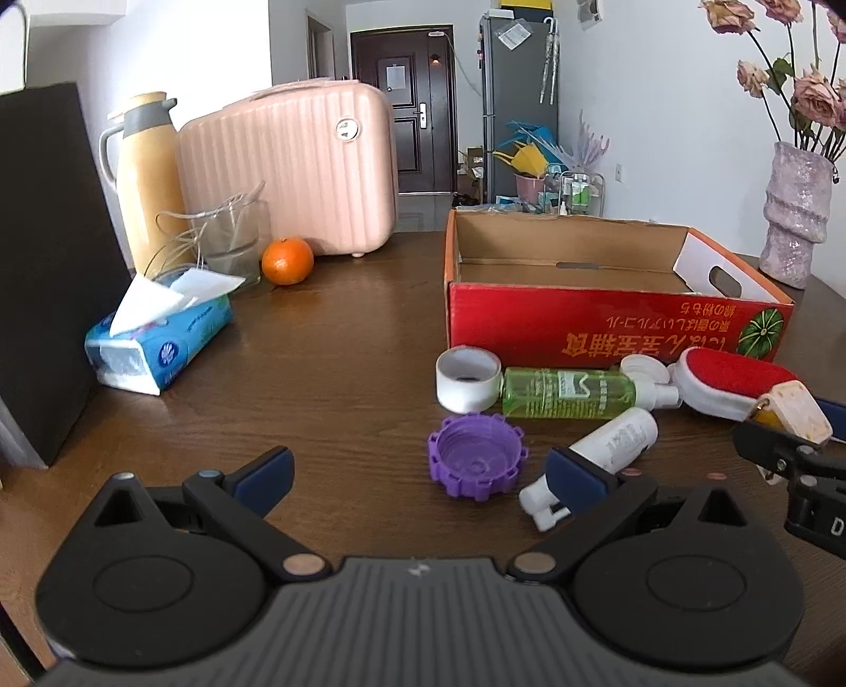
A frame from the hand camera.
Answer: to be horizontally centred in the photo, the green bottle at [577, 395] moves left.
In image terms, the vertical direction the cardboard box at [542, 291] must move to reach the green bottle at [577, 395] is down.
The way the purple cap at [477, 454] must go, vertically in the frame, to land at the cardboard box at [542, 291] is up.
